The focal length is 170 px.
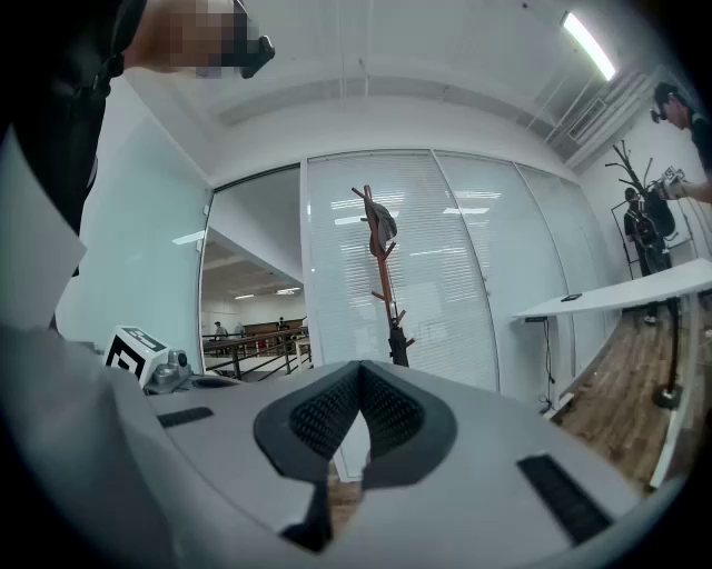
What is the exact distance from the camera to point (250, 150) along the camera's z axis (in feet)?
3.689

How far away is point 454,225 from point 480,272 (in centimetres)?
37.3

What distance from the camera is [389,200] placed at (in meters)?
1.104

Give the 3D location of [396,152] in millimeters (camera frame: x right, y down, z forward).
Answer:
(330, -1098, 1212)

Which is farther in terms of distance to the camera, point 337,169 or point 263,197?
point 263,197

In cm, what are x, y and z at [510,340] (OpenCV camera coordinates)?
(102.7, 40.2, 86.9)

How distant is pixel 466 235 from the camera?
3.389ft

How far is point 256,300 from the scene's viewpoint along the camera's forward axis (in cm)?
416.2

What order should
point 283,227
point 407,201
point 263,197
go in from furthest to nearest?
point 283,227, point 263,197, point 407,201

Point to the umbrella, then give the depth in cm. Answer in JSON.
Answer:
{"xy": [397, 347], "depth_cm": 58.7}

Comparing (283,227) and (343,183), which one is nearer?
(343,183)

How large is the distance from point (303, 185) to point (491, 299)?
1557 millimetres

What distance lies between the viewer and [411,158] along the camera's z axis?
47.43 inches

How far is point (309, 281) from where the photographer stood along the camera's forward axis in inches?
37.91

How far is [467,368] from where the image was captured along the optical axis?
0.854 metres

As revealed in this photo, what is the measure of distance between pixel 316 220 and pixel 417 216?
688mm

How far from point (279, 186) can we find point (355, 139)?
1067 mm

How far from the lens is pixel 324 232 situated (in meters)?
1.058
